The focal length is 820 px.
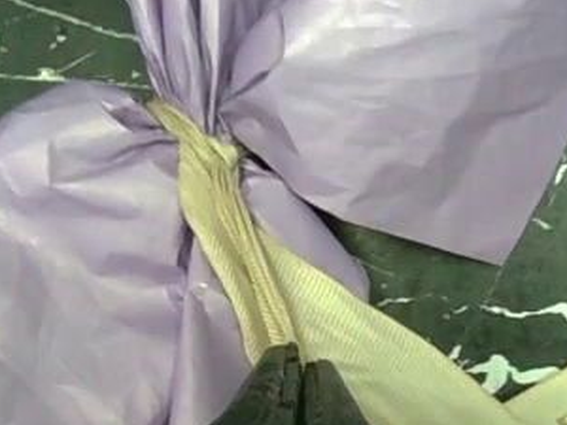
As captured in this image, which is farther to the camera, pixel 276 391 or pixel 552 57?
pixel 552 57

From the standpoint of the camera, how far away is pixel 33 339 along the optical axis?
160mm

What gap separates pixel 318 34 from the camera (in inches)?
6.07

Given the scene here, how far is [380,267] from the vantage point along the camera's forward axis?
0.654 feet

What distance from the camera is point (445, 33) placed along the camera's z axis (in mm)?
156

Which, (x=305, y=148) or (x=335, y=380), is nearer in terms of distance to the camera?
(x=335, y=380)

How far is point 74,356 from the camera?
160 millimetres

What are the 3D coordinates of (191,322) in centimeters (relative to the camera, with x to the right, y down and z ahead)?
(-1.7, 2.1, 15.7)

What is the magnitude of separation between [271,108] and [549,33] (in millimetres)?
57

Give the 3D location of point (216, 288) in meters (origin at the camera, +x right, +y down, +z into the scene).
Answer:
(-0.013, 0.015, 0.159)

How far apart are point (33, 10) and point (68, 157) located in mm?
68

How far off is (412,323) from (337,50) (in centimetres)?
7.5

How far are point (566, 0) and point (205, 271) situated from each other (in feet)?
0.29

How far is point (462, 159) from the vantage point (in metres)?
0.17

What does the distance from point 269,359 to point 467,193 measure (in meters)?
0.06

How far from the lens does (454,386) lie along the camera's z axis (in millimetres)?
167

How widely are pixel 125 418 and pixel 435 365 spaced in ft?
0.21

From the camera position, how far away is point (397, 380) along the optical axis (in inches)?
6.43

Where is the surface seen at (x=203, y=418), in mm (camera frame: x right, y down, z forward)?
(-15, 39, 153)

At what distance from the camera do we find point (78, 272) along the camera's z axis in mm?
162
